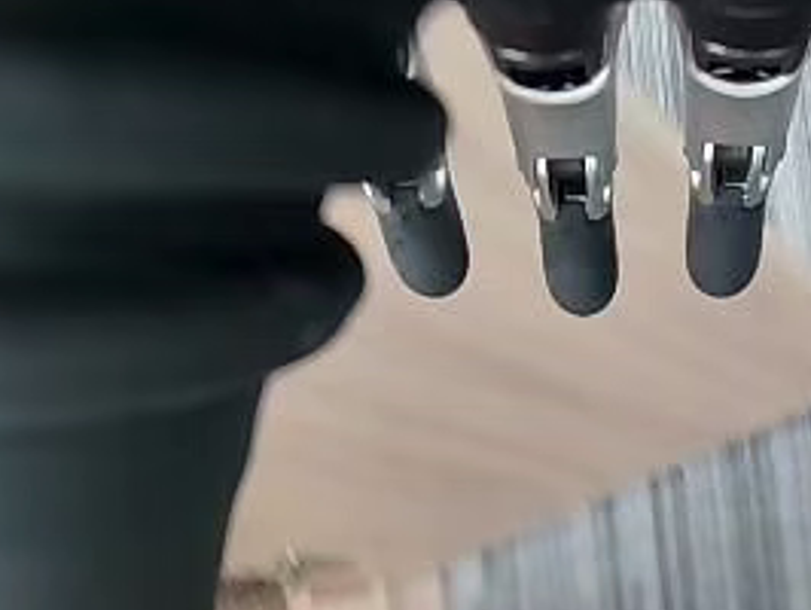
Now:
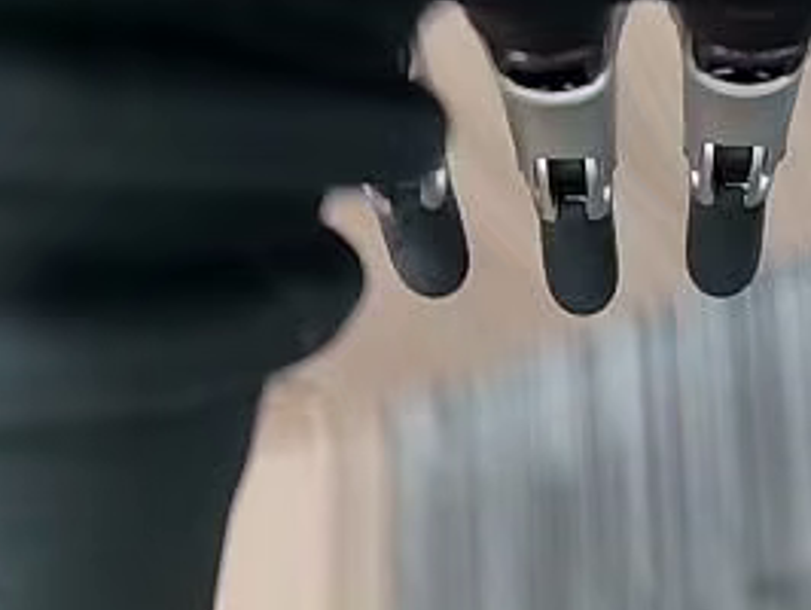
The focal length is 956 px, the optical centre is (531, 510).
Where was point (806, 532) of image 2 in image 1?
out of view
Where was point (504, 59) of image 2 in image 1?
on the gripper
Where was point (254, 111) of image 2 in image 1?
on the gripper
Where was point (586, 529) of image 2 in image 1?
out of view
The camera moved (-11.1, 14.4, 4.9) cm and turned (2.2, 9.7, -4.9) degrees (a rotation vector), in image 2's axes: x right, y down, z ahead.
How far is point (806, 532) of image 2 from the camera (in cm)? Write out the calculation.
Same point in image 1: out of view, so can't triangulate
Depth by eye ≈ 61.6 cm
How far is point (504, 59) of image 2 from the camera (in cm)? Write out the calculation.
Same point in image 1: it moves with the camera, so can't triangulate
Depth by eye ≈ 11.8 cm
